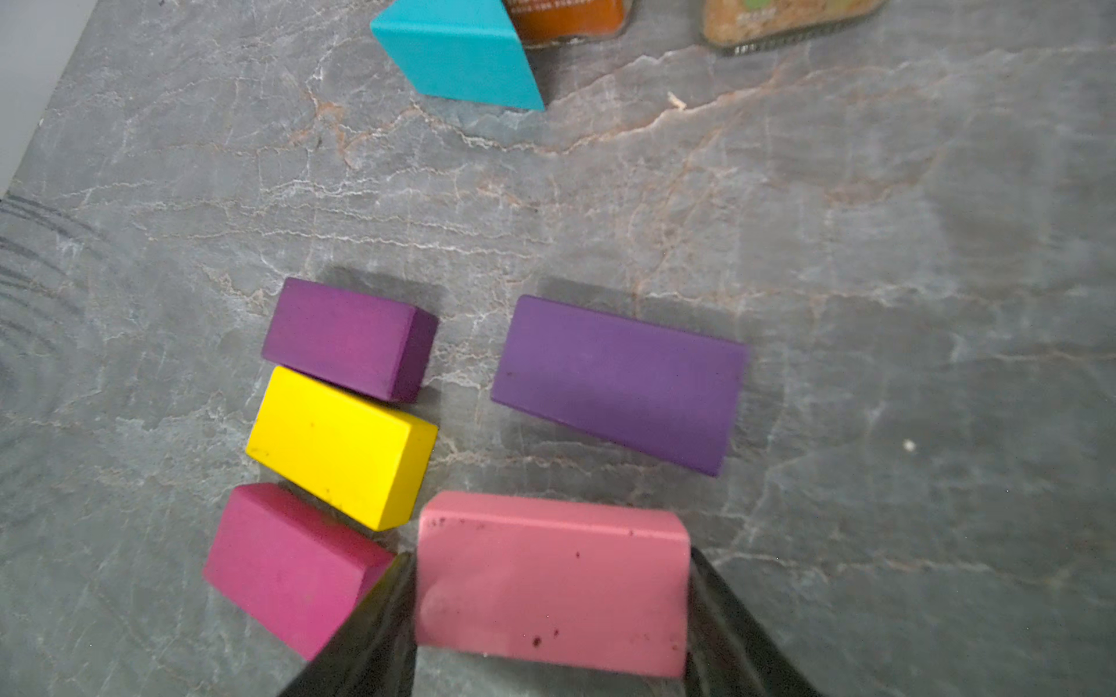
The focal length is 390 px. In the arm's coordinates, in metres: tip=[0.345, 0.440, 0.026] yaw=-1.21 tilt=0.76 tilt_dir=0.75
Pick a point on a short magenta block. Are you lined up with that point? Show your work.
Short magenta block: pixel (296, 567)
Where the gripper would land if lowered vertically: (548, 569)
Offset right in the picture ~ -0.078 m
Offset up in the picture ~ -0.007 m
Picture right, in the arm's axes = (cos(yaw), sin(yaw)) = (cos(-1.21), sin(-1.21)) = (0.353, -0.936)
Picture up, in the arm's axes = (-sin(yaw), cos(yaw)) = (0.936, 0.353)
Move = offset right * picture right + offset up * picture up = -0.078 * (0.353, -0.936) + (-0.007) * (0.936, 0.353) = (-0.034, 0.071) m
Goal = tip + move = (0.345, 0.440) + (-0.034, 0.071) = (0.311, 0.511) m
Length of the move = sqrt((-0.034)**2 + 0.071**2) = 0.079 m
Lined up (within 0.02 m)? 0.079 >= 0.02, so no
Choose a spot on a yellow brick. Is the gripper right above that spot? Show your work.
Yellow brick: pixel (350, 448)
Where the gripper would land if lowered vertically: (548, 569)
Offset right in the picture ~ -0.062 m
Offset up in the picture ~ 0.026 m
Picture right, in the arm's axes = (cos(yaw), sin(yaw)) = (cos(-1.21), sin(-1.21)) = (0.353, -0.936)
Picture up, in the arm's axes = (-sin(yaw), cos(yaw)) = (0.936, 0.353)
Move = offset right * picture right + offset up * picture up = -0.062 * (0.353, -0.936) + 0.026 * (0.936, 0.353) = (0.002, 0.067) m
Goal = tip + move = (0.345, 0.440) + (0.002, 0.067) = (0.347, 0.507) m
Length of the move = sqrt(0.002**2 + 0.067**2) = 0.067 m
Lined up (within 0.02 m)? 0.067 >= 0.02, so no
